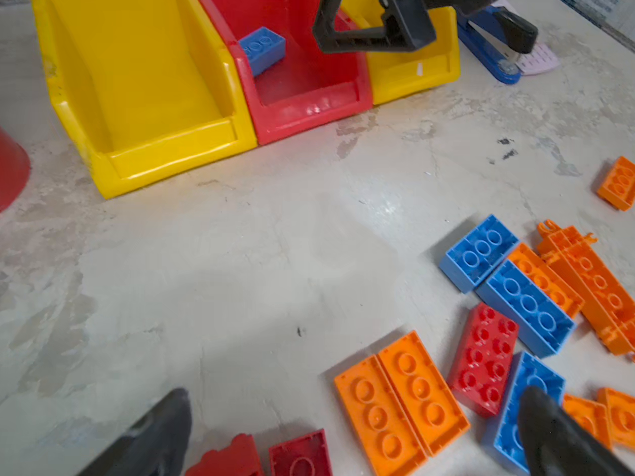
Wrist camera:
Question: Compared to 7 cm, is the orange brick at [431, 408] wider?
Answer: no

